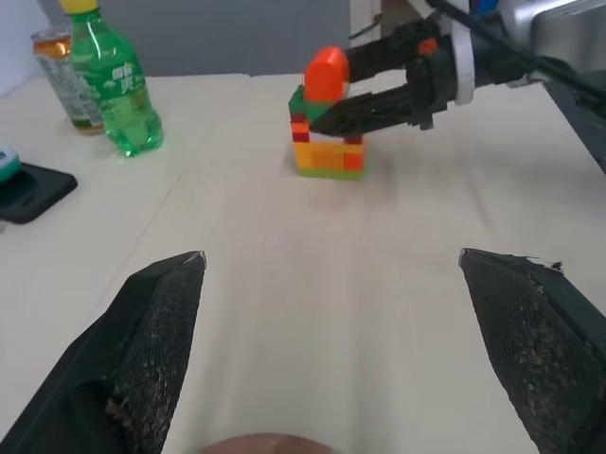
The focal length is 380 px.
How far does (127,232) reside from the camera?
328 millimetres

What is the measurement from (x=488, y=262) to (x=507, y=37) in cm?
22.1

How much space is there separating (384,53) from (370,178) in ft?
0.349

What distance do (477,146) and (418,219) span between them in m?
0.129

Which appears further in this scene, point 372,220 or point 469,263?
point 372,220

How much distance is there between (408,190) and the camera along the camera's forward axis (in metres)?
0.331

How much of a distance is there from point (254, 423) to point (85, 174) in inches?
13.43

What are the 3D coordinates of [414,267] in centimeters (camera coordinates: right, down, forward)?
(7.8, 2.6, 26.6)

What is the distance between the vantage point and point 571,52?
9.05 inches

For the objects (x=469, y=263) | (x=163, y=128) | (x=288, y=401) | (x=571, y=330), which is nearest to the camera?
(x=571, y=330)

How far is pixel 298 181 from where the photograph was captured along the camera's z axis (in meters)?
0.359

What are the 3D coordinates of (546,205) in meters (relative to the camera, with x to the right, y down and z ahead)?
(0.196, -0.020, 0.301)

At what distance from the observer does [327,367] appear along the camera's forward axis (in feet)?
0.709

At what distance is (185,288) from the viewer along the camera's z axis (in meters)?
0.087

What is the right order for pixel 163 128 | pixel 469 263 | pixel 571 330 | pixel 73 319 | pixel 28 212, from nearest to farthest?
pixel 571 330, pixel 469 263, pixel 73 319, pixel 28 212, pixel 163 128

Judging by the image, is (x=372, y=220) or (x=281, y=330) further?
(x=372, y=220)

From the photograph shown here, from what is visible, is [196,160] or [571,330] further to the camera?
[196,160]

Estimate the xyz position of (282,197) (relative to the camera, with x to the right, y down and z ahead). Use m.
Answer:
(-0.019, -0.030, 0.342)

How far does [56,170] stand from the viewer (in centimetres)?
40.4

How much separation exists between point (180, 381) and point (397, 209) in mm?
260

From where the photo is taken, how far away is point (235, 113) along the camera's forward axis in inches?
19.03

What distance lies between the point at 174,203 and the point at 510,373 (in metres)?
0.324

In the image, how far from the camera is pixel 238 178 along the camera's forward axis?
373mm
